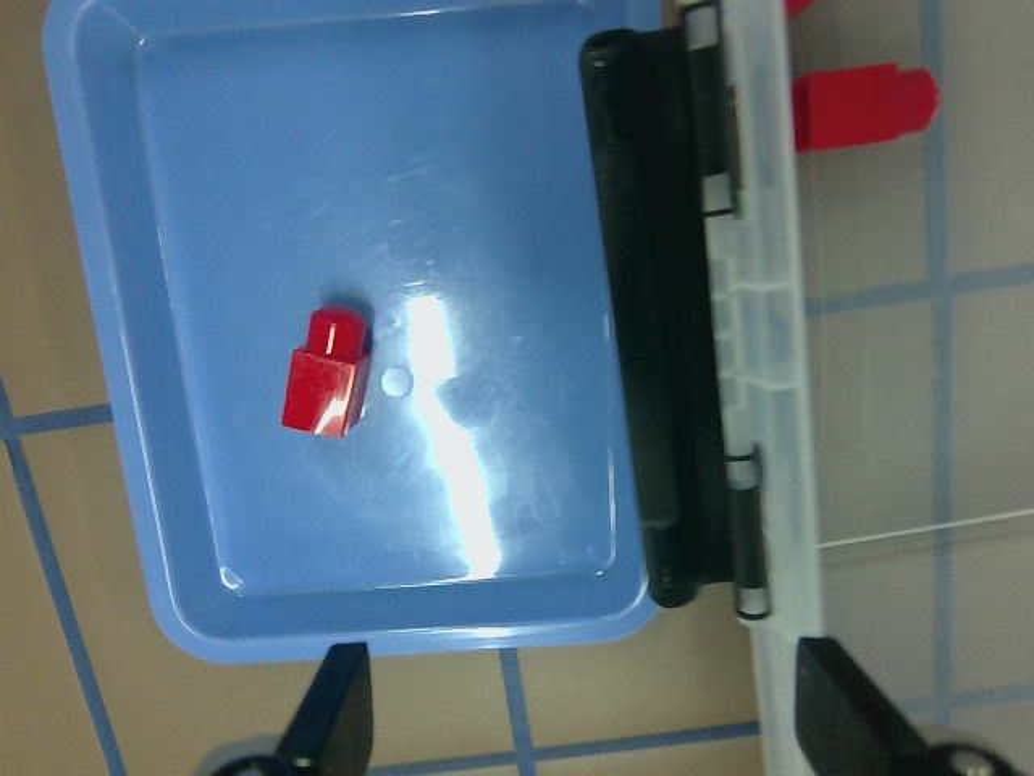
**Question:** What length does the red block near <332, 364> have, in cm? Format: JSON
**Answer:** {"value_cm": 6}

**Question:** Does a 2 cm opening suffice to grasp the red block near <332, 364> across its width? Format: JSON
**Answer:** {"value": false}

